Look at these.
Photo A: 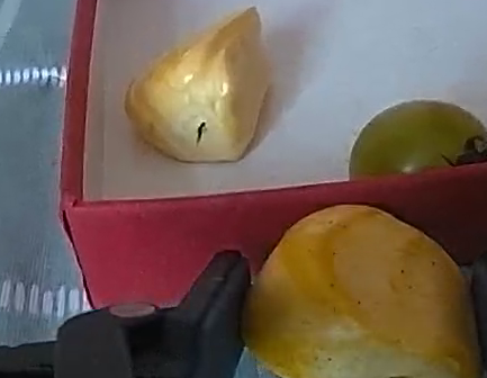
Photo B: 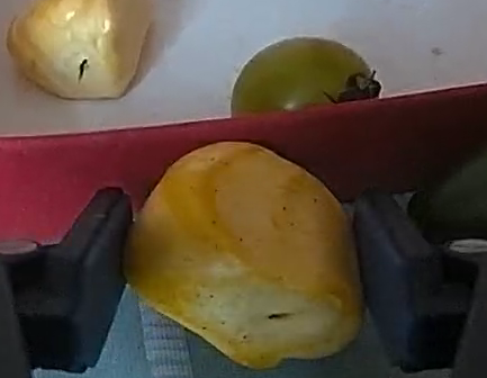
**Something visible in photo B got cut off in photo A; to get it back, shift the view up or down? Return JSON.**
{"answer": "down"}

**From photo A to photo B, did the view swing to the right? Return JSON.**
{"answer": "yes"}

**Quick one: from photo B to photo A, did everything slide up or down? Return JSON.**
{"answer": "down"}

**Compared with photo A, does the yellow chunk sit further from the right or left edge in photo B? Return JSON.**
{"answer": "right"}

